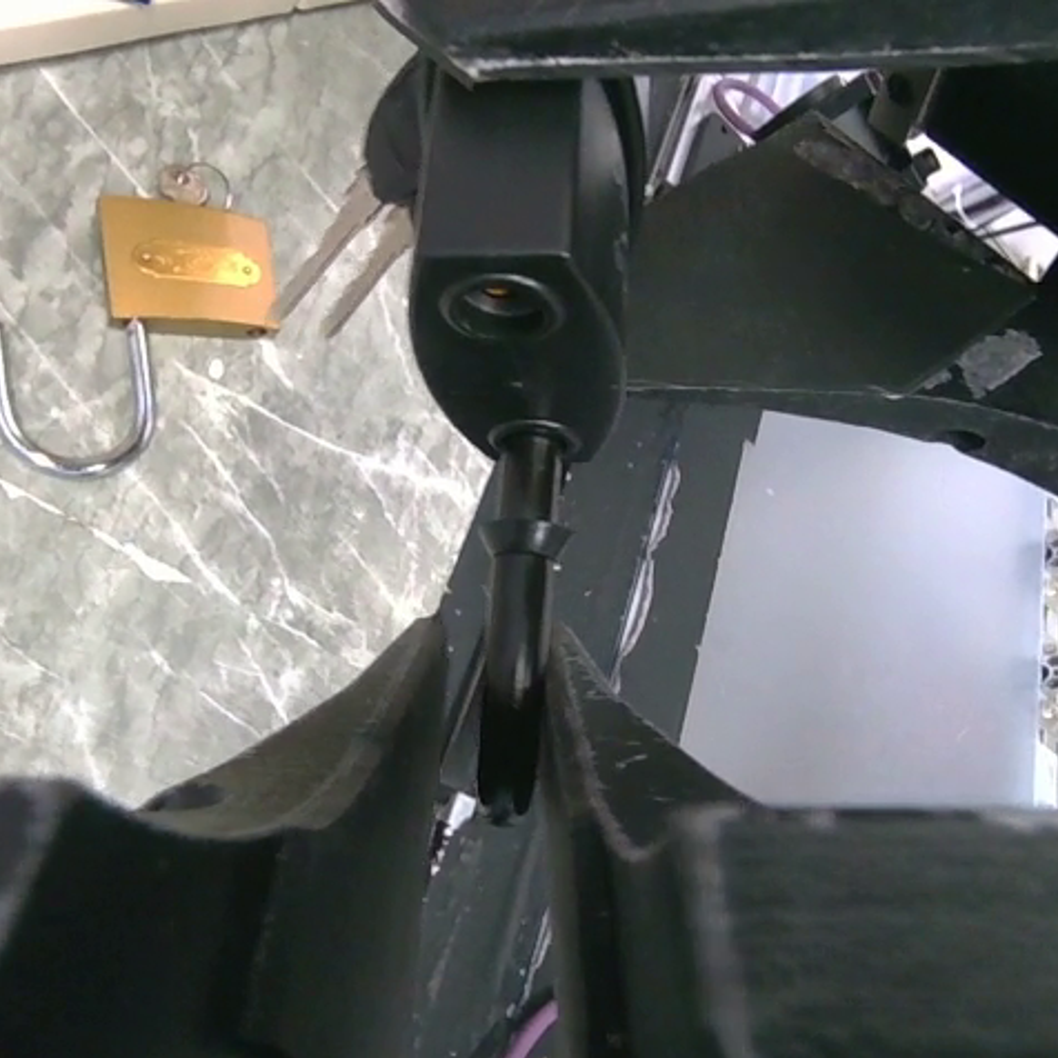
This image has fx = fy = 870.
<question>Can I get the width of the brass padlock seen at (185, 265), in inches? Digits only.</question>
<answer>2.5</answer>
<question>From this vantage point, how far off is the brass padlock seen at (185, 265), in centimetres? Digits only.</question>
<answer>34.3</answer>
